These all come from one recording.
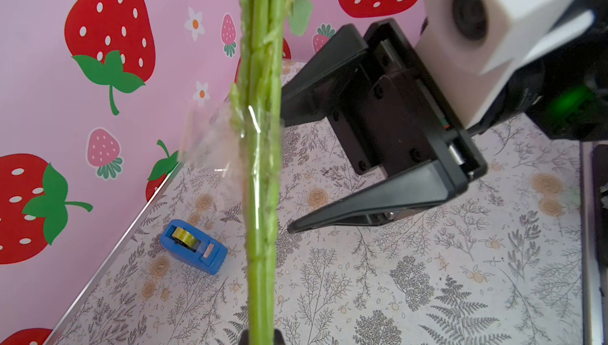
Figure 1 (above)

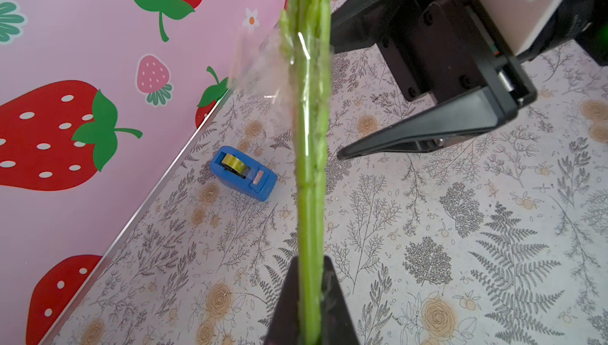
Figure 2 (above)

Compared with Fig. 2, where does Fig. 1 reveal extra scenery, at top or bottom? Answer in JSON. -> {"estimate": "top"}
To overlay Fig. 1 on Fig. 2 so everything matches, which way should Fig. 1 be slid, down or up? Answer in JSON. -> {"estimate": "up"}
